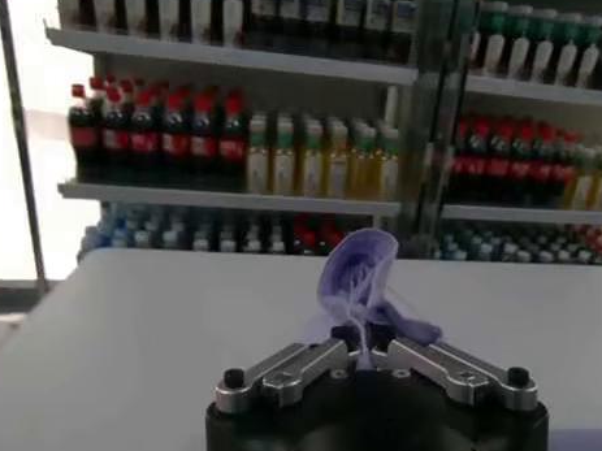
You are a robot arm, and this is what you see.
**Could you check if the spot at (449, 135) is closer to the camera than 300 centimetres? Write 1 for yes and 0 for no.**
1

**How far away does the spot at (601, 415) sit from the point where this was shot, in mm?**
388 millimetres

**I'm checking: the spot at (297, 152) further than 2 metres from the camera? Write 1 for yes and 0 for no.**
0

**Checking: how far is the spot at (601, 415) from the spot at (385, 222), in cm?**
104.6 centimetres

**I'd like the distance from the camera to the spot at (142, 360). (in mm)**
427 millimetres

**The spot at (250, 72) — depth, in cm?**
137.5 centimetres

